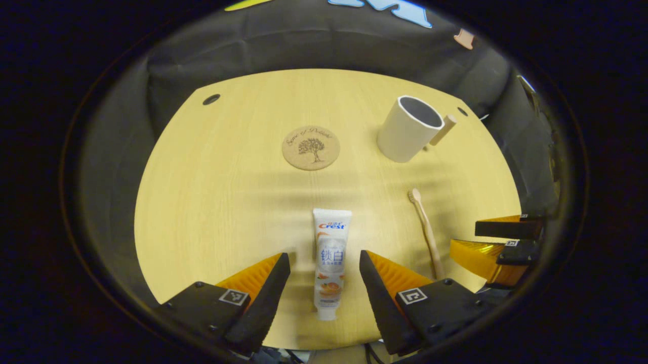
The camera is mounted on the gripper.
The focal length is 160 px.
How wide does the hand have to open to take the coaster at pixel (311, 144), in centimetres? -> 10.4 centimetres
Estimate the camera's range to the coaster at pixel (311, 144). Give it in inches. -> 11.1 inches
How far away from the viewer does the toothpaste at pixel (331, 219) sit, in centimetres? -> 21.1 centimetres
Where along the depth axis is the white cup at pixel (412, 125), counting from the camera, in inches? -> 7.9 inches
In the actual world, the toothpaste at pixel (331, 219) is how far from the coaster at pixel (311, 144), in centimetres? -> 15.6 centimetres
